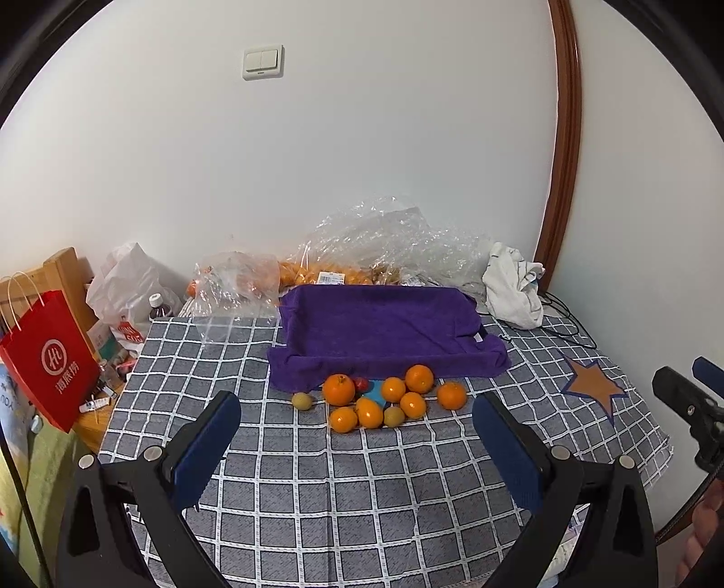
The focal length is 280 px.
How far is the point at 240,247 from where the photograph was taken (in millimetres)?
630

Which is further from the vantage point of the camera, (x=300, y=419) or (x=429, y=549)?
(x=300, y=419)

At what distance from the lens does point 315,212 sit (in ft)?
2.009

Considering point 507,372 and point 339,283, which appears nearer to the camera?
point 507,372

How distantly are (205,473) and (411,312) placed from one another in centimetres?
49.5

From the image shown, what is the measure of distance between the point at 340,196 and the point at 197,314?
399mm

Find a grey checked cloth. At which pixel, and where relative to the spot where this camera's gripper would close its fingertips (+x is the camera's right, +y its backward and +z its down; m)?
(362,475), offset (0.005, -0.137, 0.141)

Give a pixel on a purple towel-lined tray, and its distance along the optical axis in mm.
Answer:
[380,326], 496 mm

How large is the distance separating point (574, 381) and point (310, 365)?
1.504 feet

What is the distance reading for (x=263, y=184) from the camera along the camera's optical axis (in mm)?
559

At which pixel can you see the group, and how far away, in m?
(338, 389), 0.341 m

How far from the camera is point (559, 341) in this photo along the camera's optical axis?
0.487 metres

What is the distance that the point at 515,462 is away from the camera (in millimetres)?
71

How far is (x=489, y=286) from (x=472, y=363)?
0.252m

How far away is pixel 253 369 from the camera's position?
1.273 ft

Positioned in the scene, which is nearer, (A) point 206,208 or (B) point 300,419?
(B) point 300,419

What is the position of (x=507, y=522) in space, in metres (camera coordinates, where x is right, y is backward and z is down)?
(0.164, -0.210, 0.230)

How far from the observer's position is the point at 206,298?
46.0 cm

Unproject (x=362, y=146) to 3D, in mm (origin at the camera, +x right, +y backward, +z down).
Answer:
(9, -542, -374)

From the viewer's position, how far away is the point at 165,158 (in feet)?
1.548
